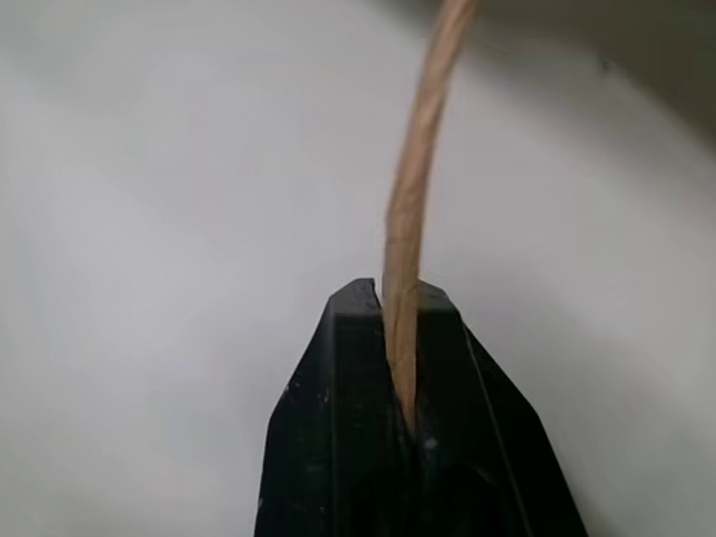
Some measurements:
**Question:** Is the gap between the camera and the point at [408, 373] smaller than 52 mm?
A) Yes B) No
**Answer:** B) No

**Question:** How far back from the lens is the point at [270, 500]?
A) 62 mm B) 107 mm
**Answer:** A) 62 mm

**Question:** depth of the point at [299, 467]
A) 240 mm B) 122 mm C) 32 mm D) 62 mm
**Answer:** D) 62 mm

**Question:** Give me the depth of the point at [309, 337].
A) 89 mm B) 177 mm
**Answer:** A) 89 mm

**Question:** Depth of the point at [390, 434] from the viewer?
A) 126 mm B) 62 mm C) 15 mm D) 30 mm
**Answer:** B) 62 mm

